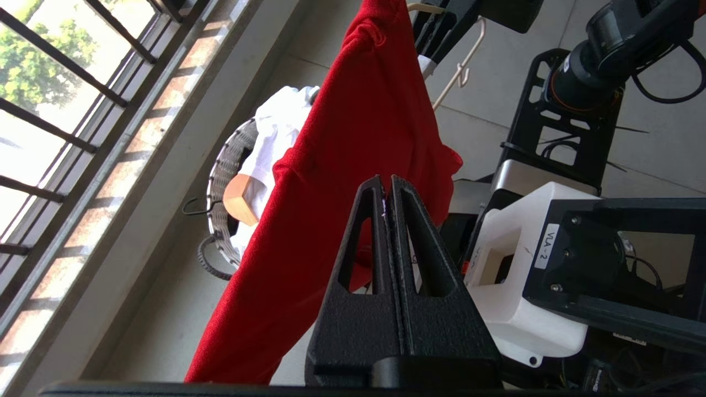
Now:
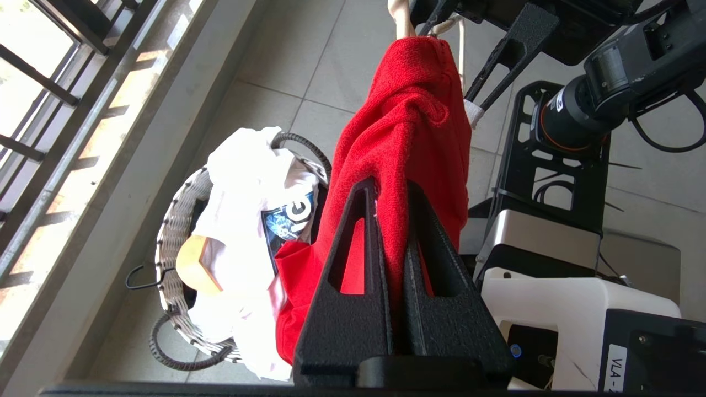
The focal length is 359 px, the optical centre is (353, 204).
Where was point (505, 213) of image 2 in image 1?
[508, 162]
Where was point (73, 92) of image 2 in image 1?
[152, 53]
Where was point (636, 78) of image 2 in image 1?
[629, 35]
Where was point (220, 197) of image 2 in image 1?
[263, 143]
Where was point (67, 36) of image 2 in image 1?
[151, 7]
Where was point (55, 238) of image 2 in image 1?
[130, 172]
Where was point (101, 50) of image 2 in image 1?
[176, 18]
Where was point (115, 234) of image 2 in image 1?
[175, 178]
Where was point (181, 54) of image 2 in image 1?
[240, 25]
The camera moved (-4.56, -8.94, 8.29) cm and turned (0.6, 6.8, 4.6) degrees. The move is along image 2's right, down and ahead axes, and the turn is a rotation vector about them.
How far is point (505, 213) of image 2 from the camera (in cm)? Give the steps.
Same point in image 1: (508, 162)
Lens distortion: small
Without the rotation = (508, 162) rotated by (-0.6, -6.8, -4.6) degrees = (456, 157)
Disparity in y = 157 - 213 = -56 px
Pixels from centre = 157 - 204 = -47 px
Depth = (focal length * move down - pixels from centre * move ahead) / disparity = (359 * (-8.94) - (-47) * 8.29) / (-56) = (-3209.46 - (-389.63)) / (-56) = -2819.83 / (-56) = 50.4 cm
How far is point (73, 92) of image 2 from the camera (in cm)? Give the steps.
Same point in image 1: (152, 53)
Lens distortion: small
Without the rotation = (152, 53) rotated by (-0.6, -6.8, -4.6) degrees = (80, 65)
Disparity in y = 65 - 92 = -27 px
Pixels from centre = 65 - 204 = -139 px
Depth = (focal length * move down - pixels from centre * move ahead) / disparity = (359 * (-8.94) - (-139) * 8.29) / (-27) = (-3209.46 - (-1152.31)) / (-27) = -2057.15 / (-27) = 76.2 cm
